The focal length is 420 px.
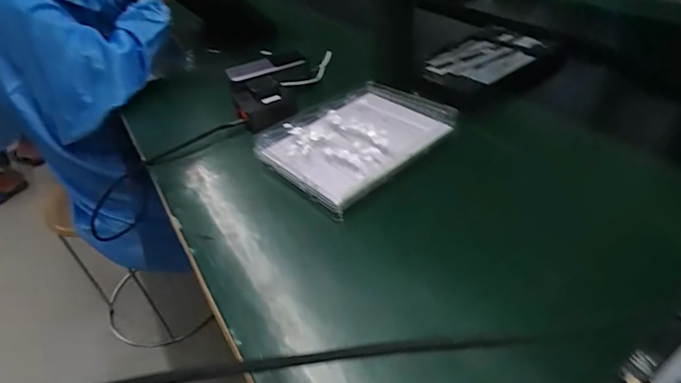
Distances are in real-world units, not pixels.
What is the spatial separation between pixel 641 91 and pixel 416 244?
3.989 feet

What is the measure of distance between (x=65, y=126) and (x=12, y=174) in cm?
162.0

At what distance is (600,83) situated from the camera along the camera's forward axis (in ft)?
4.264

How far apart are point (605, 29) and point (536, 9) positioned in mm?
200

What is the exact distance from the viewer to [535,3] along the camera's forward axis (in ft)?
3.894

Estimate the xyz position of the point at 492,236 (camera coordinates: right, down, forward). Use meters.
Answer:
(0.189, 0.056, 0.527)

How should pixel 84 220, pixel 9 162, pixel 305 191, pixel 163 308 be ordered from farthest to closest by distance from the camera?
1. pixel 9 162
2. pixel 163 308
3. pixel 84 220
4. pixel 305 191

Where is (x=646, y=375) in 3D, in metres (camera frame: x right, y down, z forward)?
(0.152, 0.092, 0.211)

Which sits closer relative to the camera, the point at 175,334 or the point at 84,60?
the point at 84,60

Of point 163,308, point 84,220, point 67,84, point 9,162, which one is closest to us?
point 67,84

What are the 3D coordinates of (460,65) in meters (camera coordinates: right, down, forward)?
(0.197, -0.207, 0.696)

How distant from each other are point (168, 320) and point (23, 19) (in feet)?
2.805

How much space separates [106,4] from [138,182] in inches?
15.16

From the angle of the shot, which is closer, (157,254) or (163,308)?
(157,254)

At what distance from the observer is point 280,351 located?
344 mm

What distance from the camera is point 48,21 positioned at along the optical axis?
702 mm

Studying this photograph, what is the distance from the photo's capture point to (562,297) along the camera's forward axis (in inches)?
21.51

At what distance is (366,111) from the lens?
0.586 metres

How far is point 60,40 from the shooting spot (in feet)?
2.378

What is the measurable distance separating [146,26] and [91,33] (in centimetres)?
12.0

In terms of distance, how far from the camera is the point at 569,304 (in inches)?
21.55

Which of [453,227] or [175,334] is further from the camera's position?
[175,334]

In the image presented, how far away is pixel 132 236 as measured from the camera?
1005 mm
